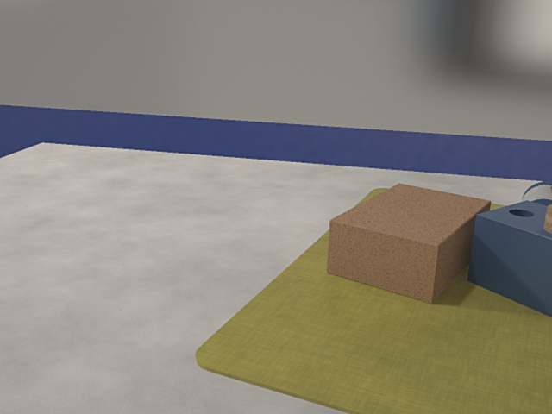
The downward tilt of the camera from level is 18°.
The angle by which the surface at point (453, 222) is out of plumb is 90°.
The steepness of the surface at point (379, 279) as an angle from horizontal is 90°.
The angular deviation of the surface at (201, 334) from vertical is 90°.
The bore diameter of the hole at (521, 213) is 18 mm.
